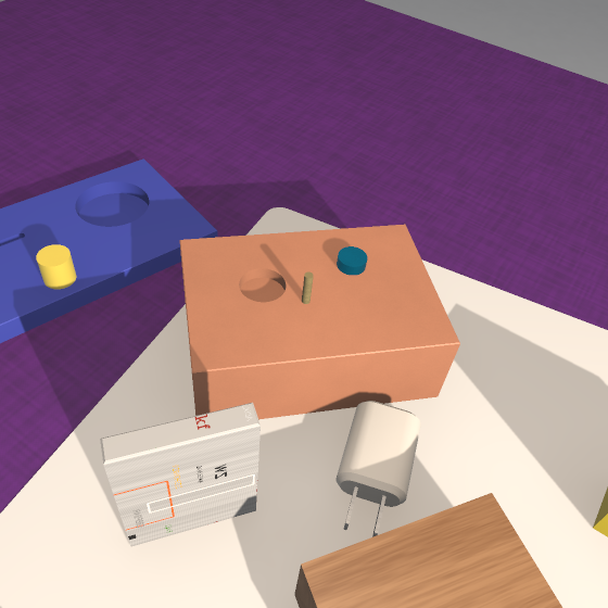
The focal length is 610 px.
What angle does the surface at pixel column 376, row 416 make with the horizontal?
Roughly 1 degree
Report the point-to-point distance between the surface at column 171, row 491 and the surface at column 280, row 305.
Roughly 10.2 cm
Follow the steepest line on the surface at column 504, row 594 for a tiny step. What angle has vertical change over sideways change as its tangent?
Roughly 0 degrees
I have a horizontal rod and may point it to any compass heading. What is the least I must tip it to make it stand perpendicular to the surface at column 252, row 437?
Roughly 0 degrees
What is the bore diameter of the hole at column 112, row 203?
Roughly 4.5 cm
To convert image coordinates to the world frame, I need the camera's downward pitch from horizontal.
Roughly 47 degrees
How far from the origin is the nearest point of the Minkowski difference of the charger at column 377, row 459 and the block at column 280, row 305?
Roughly 0.5 cm
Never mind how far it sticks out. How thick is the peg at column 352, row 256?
Roughly 1.5 cm
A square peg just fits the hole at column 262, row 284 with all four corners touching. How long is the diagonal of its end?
Roughly 2.3 cm
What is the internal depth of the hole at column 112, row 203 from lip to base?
Roughly 0.9 cm
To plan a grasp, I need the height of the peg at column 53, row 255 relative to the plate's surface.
Roughly 1.7 cm
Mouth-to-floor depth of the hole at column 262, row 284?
Roughly 0.7 cm
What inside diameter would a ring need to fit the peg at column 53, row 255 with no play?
Roughly 1.7 cm
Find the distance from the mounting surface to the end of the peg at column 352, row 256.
Roughly 0.6 cm
